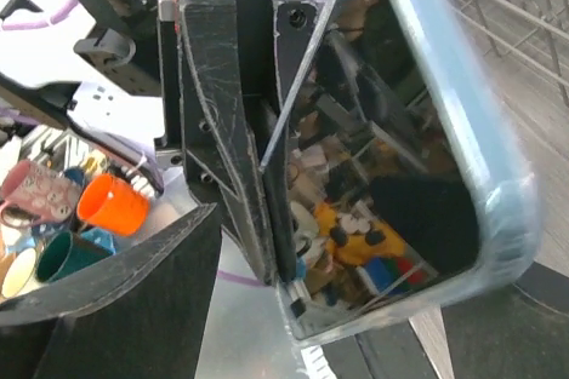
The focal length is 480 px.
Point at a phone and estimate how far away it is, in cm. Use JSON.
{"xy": [415, 204], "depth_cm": 9.0}
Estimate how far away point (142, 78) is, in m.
0.32
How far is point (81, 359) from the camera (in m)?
0.07
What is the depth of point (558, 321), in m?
0.06
